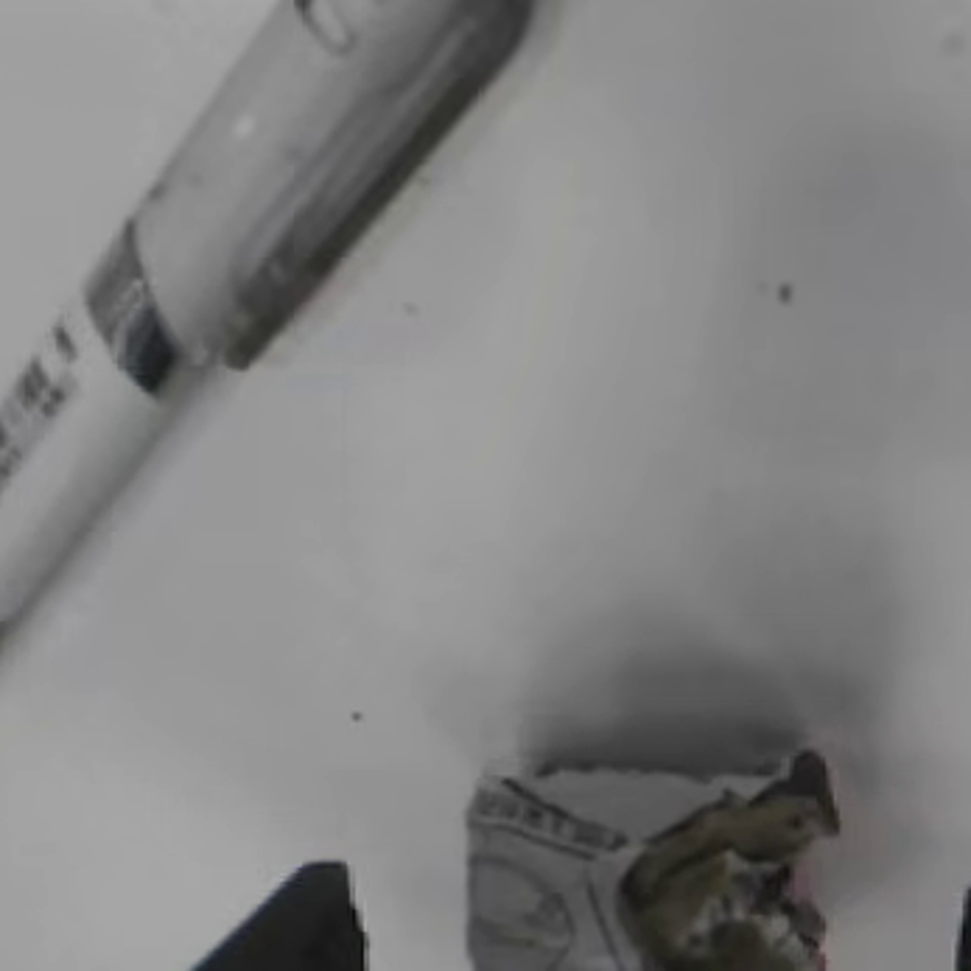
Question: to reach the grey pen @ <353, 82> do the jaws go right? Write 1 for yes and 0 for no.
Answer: 0

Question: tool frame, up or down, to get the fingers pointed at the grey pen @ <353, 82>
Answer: up

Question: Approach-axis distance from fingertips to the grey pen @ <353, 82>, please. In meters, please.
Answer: ~0.014 meters

